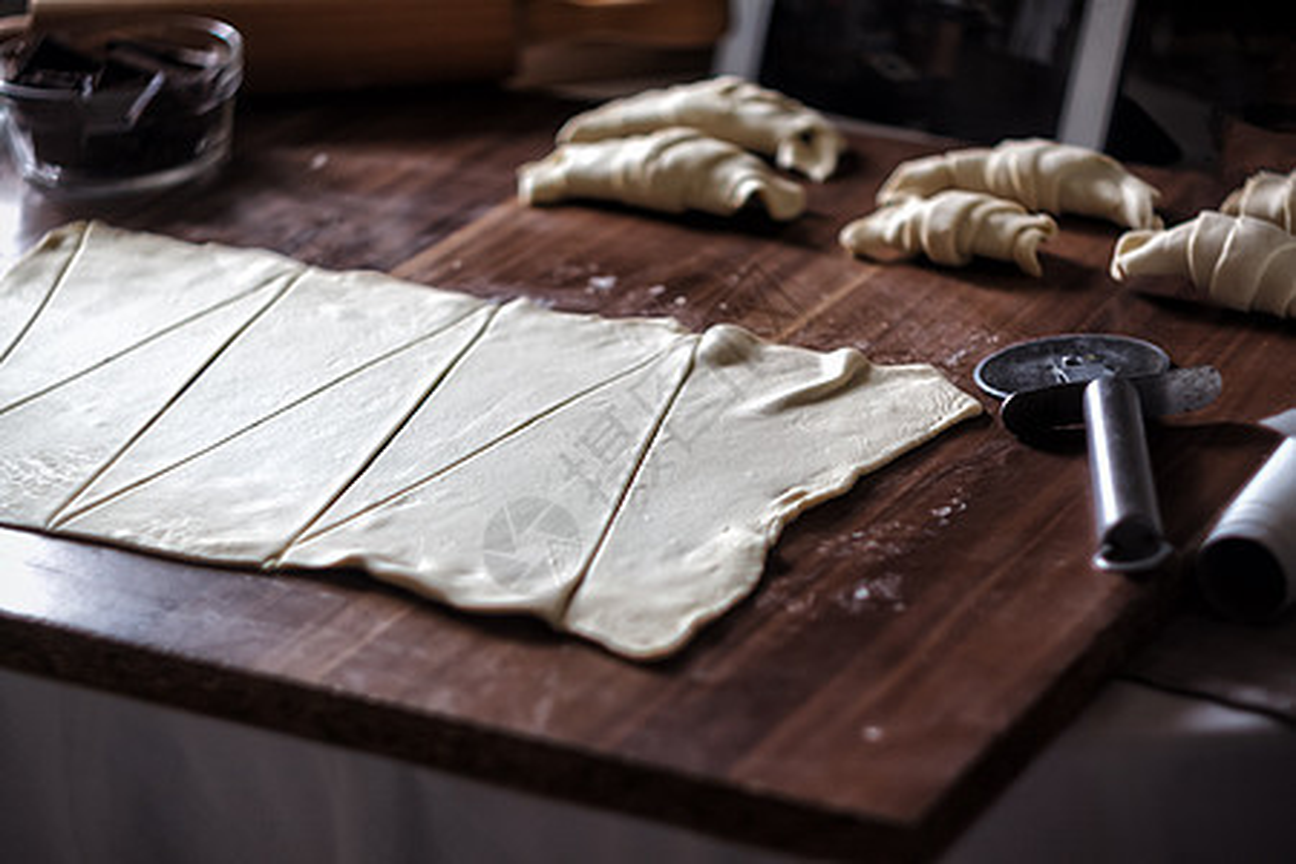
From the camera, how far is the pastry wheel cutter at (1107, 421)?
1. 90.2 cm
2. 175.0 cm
1

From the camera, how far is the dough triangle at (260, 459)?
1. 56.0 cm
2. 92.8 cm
2

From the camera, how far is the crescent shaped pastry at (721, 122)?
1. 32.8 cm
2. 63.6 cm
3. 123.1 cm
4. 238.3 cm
3

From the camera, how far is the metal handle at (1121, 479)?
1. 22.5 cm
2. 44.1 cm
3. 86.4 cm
3

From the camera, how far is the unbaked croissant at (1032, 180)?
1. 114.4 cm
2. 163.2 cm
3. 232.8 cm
1

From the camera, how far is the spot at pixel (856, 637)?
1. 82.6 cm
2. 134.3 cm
1

